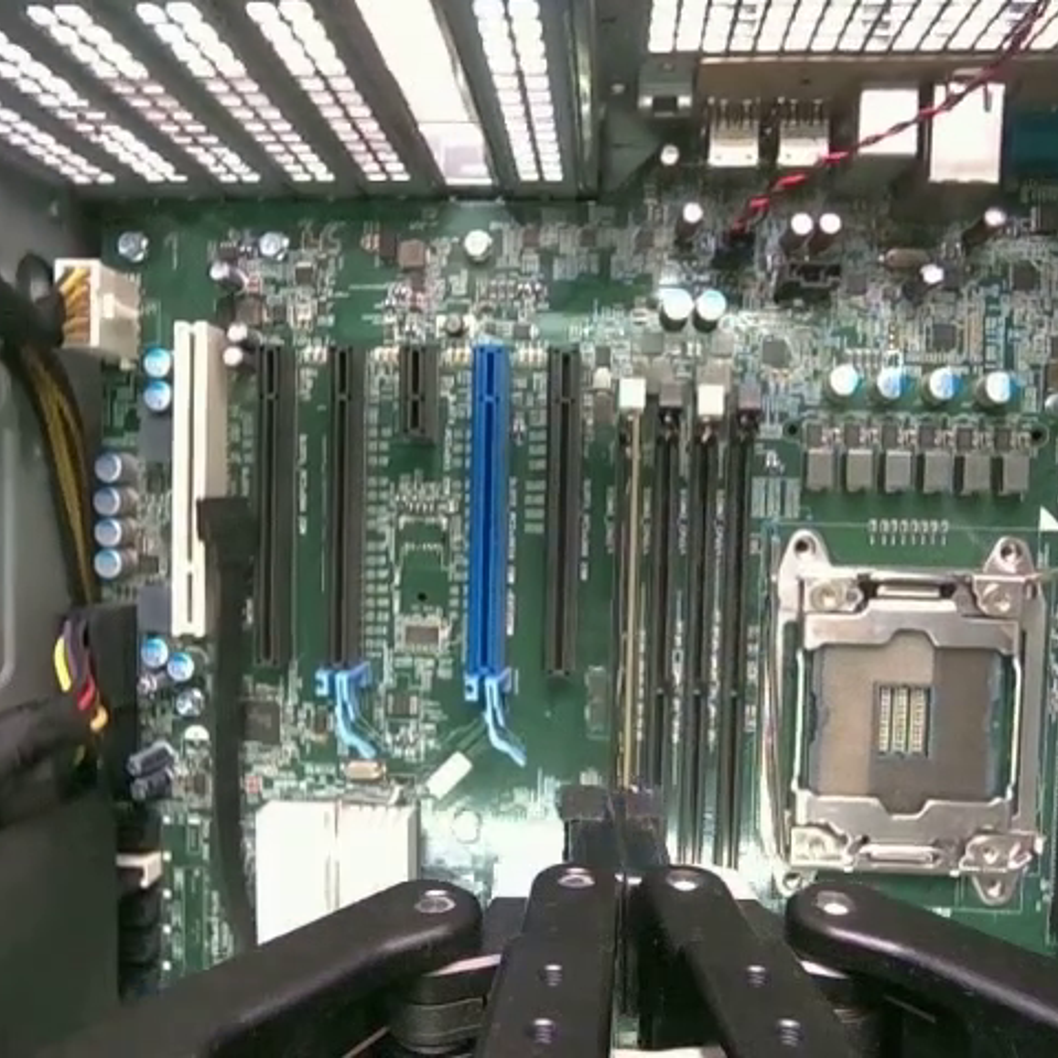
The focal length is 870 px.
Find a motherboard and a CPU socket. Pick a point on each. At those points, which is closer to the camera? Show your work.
Motherboard: pixel (633, 490), depth: about 21.4 cm
CPU socket: pixel (911, 682), depth: about 23.5 cm
Comparison: 21.4 < 23.5
Answer: motherboard
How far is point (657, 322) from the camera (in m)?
0.239
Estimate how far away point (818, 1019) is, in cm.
7.7
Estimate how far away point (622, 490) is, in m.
0.240
